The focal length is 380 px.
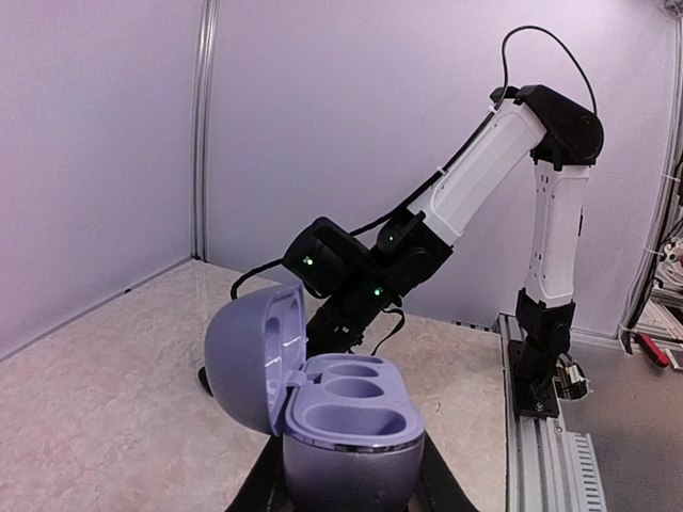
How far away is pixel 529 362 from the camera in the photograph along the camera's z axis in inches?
20.05

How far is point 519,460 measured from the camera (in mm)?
379

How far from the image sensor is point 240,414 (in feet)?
0.246

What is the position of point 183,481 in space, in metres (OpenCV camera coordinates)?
(-0.164, 0.231, 0.316)

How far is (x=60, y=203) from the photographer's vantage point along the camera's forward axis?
517 millimetres

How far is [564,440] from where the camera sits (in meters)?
0.402

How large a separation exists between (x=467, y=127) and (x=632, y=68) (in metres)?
0.368

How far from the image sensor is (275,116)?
767 mm

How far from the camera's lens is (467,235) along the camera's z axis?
71.6 centimetres

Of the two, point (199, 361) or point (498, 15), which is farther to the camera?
point (498, 15)

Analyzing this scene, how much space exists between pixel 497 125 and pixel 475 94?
0.326 metres

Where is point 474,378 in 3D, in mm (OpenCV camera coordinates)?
(203, 187, 538)

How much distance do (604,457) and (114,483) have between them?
1.921 feet

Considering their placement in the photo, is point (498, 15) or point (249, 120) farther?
point (249, 120)

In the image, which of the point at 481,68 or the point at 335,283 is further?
the point at 481,68

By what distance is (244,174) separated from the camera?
833 mm

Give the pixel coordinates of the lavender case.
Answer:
[347, 432]

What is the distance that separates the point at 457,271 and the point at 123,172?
701 mm
